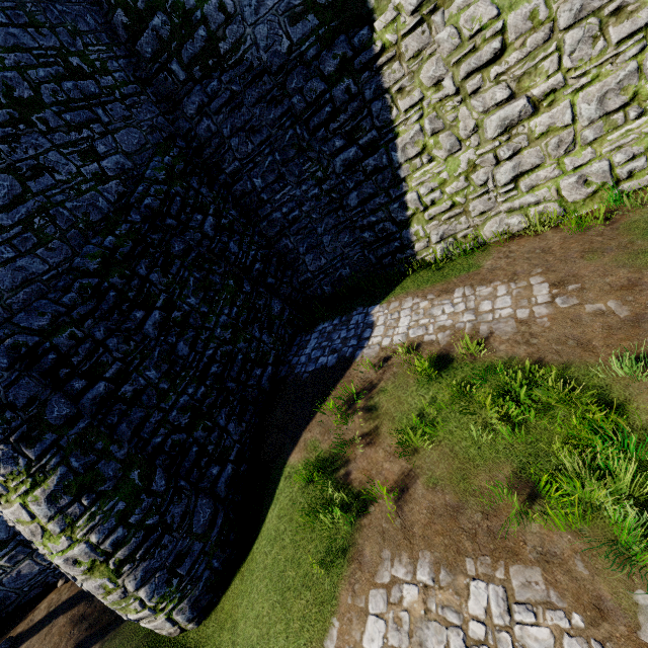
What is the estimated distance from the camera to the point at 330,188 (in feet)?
30.1

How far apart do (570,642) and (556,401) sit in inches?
107

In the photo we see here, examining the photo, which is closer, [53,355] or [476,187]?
[53,355]

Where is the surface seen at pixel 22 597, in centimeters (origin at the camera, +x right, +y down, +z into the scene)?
(-793, 721, 853)

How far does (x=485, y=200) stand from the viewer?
8.00 m

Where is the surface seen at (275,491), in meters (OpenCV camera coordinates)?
(-0.95, 3.30, 6.38)

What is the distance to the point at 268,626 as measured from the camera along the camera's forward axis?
493 cm

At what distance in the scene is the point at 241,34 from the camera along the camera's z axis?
7.91m

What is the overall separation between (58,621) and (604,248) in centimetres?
1421

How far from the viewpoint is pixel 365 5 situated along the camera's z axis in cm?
697

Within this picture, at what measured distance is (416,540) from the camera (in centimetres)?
460

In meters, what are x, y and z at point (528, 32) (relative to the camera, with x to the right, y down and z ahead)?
(3.96, -5.64, 6.28)

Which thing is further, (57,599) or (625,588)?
(57,599)

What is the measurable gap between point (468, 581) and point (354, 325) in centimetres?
577

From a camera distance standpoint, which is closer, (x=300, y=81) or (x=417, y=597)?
(x=417, y=597)

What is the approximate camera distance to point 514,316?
6.13 meters

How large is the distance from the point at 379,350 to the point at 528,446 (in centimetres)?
341

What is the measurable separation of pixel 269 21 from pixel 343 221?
4865 millimetres

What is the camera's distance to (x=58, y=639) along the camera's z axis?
7.03 metres

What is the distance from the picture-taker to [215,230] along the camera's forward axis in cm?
889

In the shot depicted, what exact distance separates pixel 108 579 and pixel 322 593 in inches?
134

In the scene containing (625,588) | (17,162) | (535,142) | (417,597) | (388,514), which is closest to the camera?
(625,588)

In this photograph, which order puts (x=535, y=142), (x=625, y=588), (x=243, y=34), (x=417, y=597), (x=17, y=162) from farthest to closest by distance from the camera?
(x=243, y=34), (x=535, y=142), (x=17, y=162), (x=417, y=597), (x=625, y=588)
